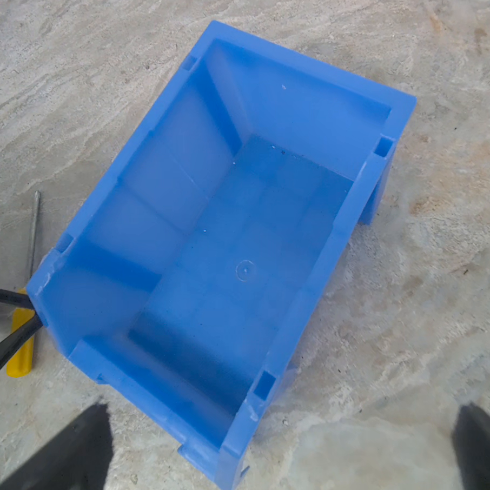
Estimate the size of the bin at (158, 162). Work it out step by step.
Real size ~ 23.5 cm
Edges: (126, 399), (299, 54)
Size in the image = sqrt((299 - 126)**2 + (399 - 54)**2) = 386 px
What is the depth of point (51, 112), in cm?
40.1
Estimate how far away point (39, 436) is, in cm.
29.2
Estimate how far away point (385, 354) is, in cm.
27.4
